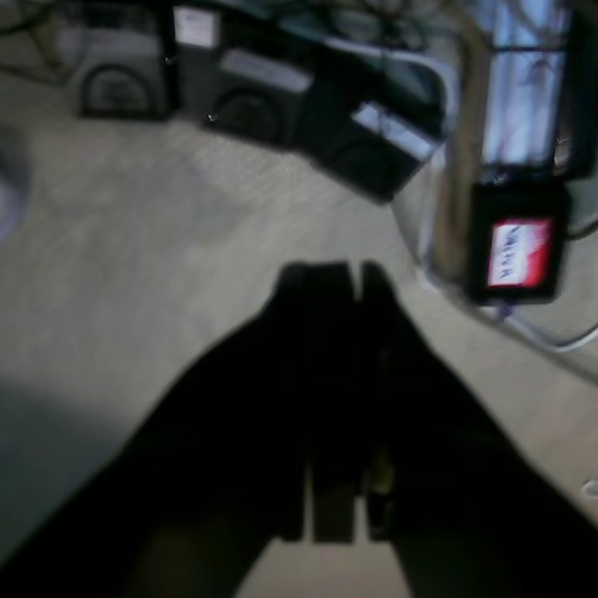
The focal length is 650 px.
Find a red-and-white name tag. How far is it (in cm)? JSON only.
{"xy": [520, 253], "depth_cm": 67.7}
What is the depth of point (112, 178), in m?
0.700
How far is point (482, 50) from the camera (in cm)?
57.0
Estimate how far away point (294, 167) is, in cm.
69.3
